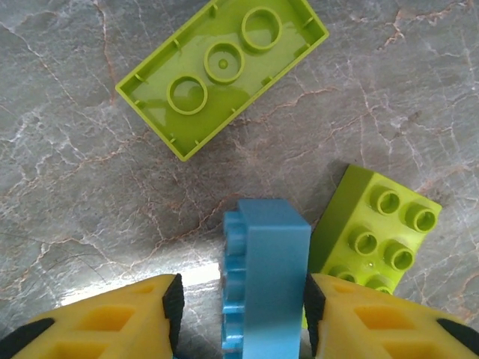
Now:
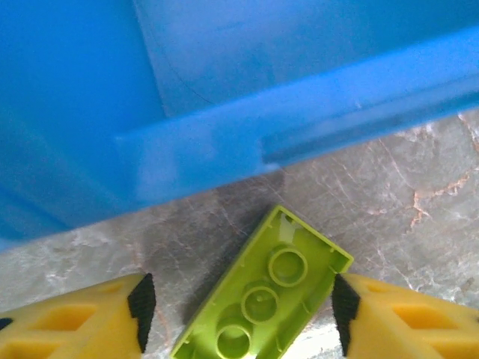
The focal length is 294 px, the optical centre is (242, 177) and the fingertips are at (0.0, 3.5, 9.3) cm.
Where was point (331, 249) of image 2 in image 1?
[311, 18]
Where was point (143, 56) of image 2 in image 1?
out of view
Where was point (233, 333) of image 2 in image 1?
[188, 92]
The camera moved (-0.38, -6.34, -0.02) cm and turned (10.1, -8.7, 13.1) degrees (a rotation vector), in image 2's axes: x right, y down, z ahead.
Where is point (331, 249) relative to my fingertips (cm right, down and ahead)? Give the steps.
Match in image 1: (311, 18)
Lens distortion: small
With the camera's turn undone = (311, 18) rotated by (-10.1, 8.7, -13.1) degrees = (321, 59)
Shift in y = 59 − 249 = -190 px
Pixels from centre = 59 − 177 = -118 px
Depth = (focal length × move down − pixels from centre × move ahead) ÷ shift = (294 × (-6.34) − (-118) × (-0.02)) ÷ (-190) = (-1863.96 − 2.36) ÷ (-190) = -1866.32 ÷ (-190) = 9.8 cm
Right of the camera = (x − centre x) × depth ÷ focal length = (331 − 242) × 9.8 ÷ 294 = 3.0 cm
Down from the camera = (y − centre y) × depth ÷ focal length = (249 − 177) × 9.8 ÷ 294 = 2.4 cm
From the fingertips = (right, down, depth) − fingertips = (3.0, 2.4, 9.8) − (0.0, 3.5, 9.3) = (3.0, -1.1, 0.5) cm
Between the fingers? maybe
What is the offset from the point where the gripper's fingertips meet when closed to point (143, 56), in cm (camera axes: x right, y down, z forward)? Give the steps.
Match in image 1: out of view, so can't triangulate
Depth by eye ≈ 9.8 cm
Right of the camera = (x − centre x) × depth ÷ focal length = (143 − 242) × 9.8 ÷ 294 = -3.3 cm
Down from the camera = (y − centre y) × depth ÷ focal length = (56 − 177) × 9.8 ÷ 294 = -4.0 cm
From the fingertips = (right, down, depth) − fingertips = (-3.3, -4.0, 9.8) − (0.0, 3.5, 9.3) = (-3.3, -7.5, 0.5) cm
Between the fingers? no
